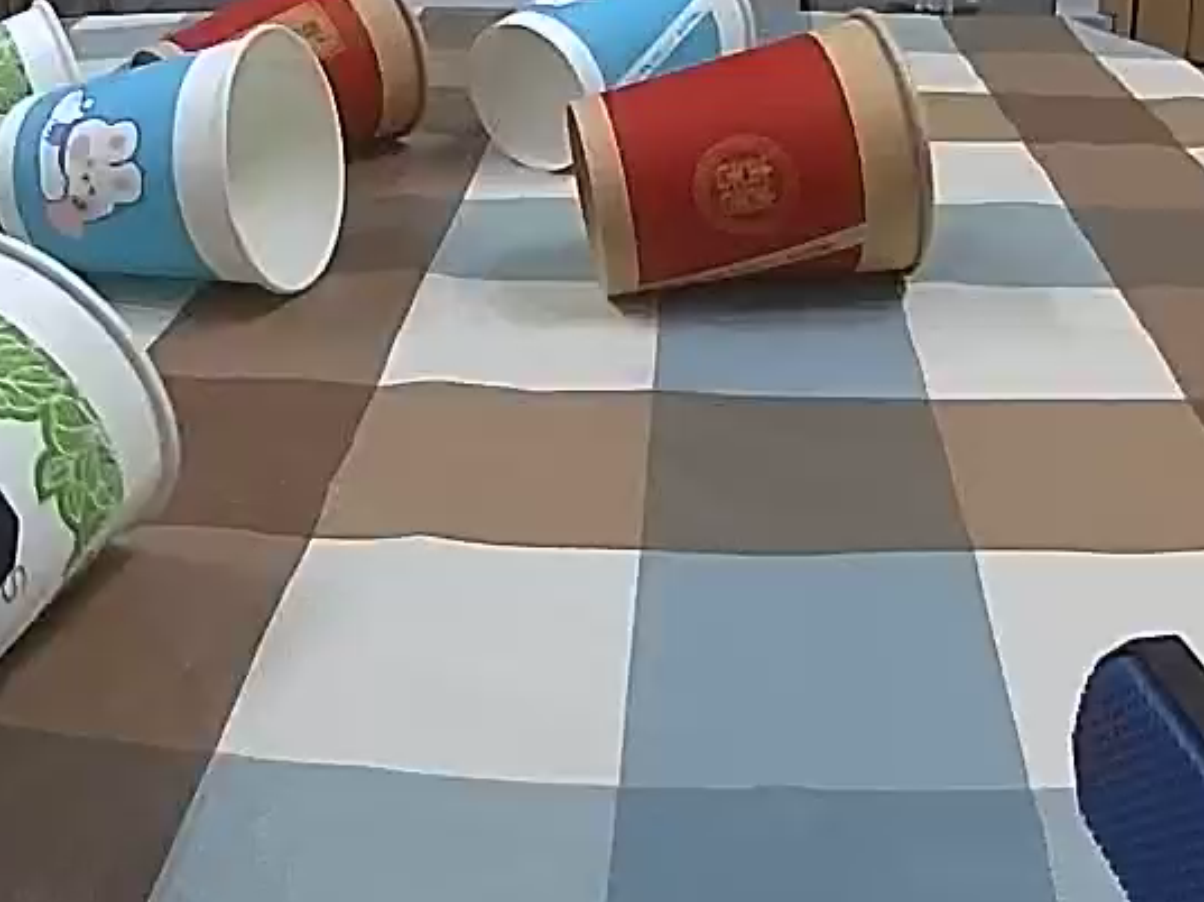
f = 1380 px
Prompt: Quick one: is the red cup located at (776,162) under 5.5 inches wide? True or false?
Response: True.

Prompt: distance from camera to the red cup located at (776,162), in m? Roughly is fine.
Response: Roughly 0.36 meters.

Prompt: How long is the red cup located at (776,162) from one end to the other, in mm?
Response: Roughly 94 millimeters.

